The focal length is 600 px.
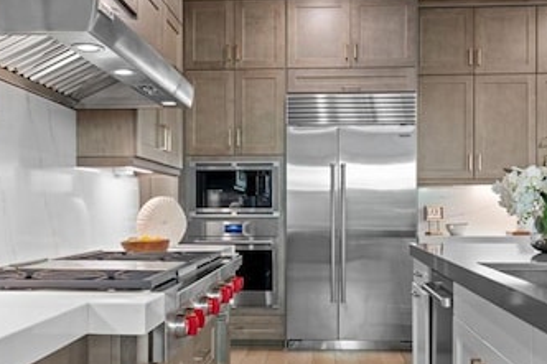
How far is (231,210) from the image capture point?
470 cm

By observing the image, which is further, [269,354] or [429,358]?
[269,354]

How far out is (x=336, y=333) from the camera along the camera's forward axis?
15.0ft

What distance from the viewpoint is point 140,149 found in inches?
113

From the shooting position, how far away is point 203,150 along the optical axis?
15.7ft

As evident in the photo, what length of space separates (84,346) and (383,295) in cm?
345

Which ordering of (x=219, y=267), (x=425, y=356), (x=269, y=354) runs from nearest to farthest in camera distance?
(x=219, y=267) → (x=425, y=356) → (x=269, y=354)

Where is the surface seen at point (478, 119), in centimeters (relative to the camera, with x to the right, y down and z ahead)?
(169, -51, 491)

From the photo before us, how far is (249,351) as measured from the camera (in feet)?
15.0

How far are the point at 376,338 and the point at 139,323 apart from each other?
3472 millimetres

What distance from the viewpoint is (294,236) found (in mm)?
4627

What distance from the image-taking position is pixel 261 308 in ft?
15.2

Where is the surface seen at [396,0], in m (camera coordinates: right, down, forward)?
(0.96, -1.41, 4.73)

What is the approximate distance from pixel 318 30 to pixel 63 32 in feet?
11.0

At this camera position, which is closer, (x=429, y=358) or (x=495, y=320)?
(x=495, y=320)

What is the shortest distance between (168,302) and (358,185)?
126 inches

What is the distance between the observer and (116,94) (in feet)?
8.67

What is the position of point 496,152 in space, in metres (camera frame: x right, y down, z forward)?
(1.83, -0.24, 4.88)

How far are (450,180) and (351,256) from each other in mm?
1083

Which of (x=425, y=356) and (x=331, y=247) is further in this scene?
(x=331, y=247)

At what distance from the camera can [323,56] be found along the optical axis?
4753 millimetres

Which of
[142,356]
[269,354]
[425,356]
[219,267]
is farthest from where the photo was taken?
[269,354]

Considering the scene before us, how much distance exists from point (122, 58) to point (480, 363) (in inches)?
58.6
